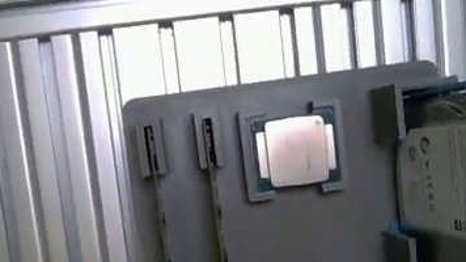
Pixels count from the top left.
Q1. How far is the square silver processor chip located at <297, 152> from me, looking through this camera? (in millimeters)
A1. 323mm

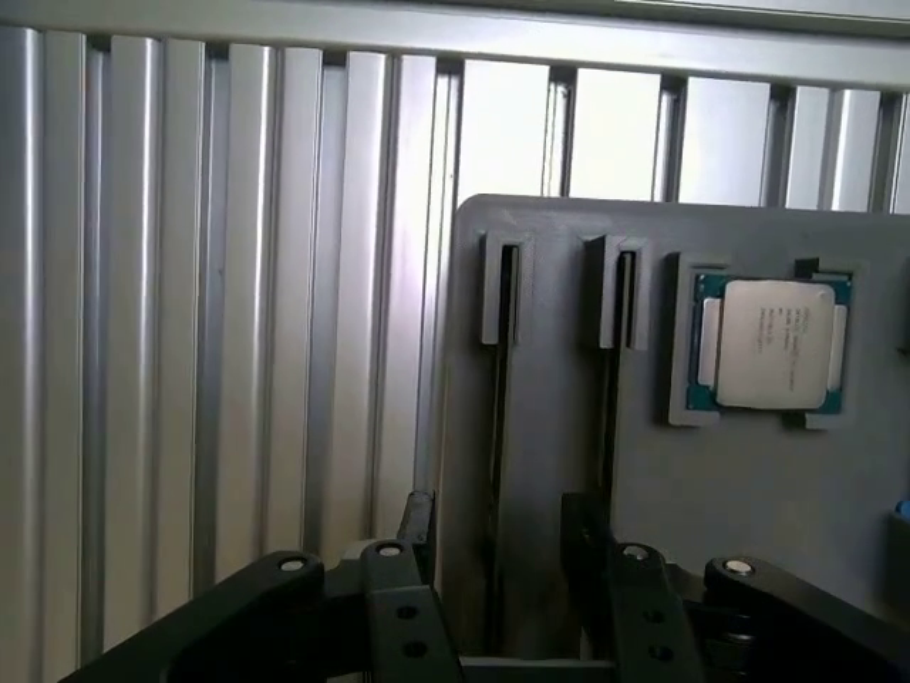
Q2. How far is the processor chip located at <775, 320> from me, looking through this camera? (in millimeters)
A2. 181mm

